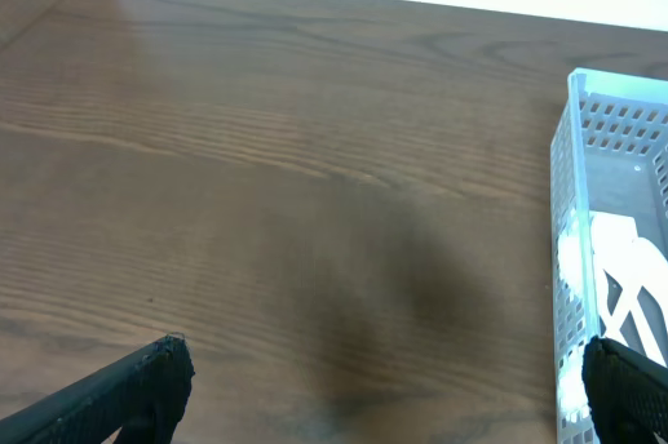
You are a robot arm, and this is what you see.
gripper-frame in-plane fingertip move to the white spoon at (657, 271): Right 242 mm, down 137 mm.
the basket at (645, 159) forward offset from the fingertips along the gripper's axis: 348 mm.
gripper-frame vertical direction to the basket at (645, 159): Down.
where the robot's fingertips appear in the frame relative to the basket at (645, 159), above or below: Below.
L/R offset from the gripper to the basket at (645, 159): Right 275 mm.
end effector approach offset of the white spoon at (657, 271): 237 mm.
